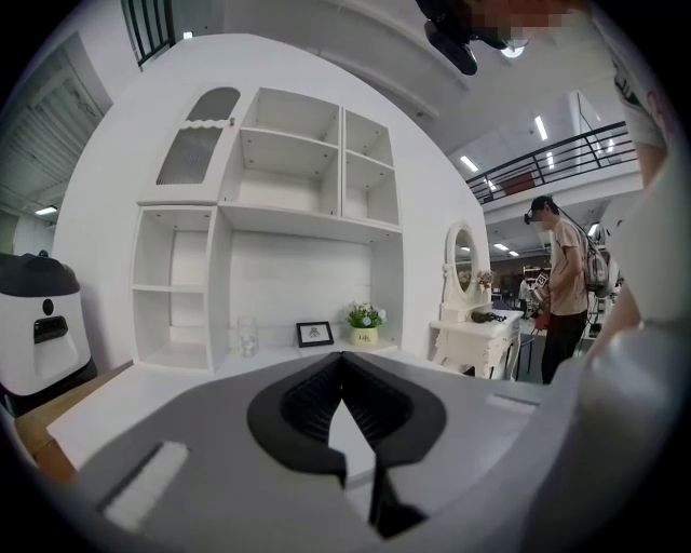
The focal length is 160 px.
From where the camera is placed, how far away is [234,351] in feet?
1.78

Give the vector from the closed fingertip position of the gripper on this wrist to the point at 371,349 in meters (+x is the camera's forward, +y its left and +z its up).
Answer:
(0.511, -0.112, -0.253)

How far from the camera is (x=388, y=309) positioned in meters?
0.74

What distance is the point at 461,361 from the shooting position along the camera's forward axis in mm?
870

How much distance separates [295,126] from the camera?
0.70m

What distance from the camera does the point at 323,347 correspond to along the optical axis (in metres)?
0.65

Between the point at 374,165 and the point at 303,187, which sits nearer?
the point at 374,165

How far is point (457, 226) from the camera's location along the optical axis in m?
1.23

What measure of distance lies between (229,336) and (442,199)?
5.828 feet

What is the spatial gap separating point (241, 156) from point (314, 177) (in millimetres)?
365

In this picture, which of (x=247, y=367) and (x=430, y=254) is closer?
(x=247, y=367)

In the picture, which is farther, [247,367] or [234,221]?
[234,221]

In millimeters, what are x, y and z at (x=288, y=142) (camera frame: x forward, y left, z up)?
(512, 207, 512)

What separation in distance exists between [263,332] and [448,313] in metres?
1.20

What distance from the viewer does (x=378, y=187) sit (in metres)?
0.80

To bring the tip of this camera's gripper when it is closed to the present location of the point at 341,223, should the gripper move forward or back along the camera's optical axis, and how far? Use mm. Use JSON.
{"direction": "forward", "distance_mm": 474}

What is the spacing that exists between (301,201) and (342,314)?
23.61 inches

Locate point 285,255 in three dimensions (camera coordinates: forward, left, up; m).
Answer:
(0.709, 0.256, 0.085)

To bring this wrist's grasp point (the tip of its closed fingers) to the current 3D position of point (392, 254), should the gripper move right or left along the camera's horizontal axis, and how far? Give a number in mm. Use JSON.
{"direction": "right", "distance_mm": 222}

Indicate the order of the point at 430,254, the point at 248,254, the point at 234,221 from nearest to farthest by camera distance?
the point at 234,221 → the point at 248,254 → the point at 430,254

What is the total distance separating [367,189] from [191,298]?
1028 millimetres

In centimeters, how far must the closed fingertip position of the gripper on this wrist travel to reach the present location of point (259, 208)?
49.6

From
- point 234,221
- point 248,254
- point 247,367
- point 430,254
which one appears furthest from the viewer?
point 430,254

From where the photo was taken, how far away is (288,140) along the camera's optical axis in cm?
50.8

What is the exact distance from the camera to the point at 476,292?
4.336ft

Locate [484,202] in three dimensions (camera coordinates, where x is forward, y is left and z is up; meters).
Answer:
(3.535, -4.023, 2.037)

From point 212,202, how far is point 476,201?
261.7cm
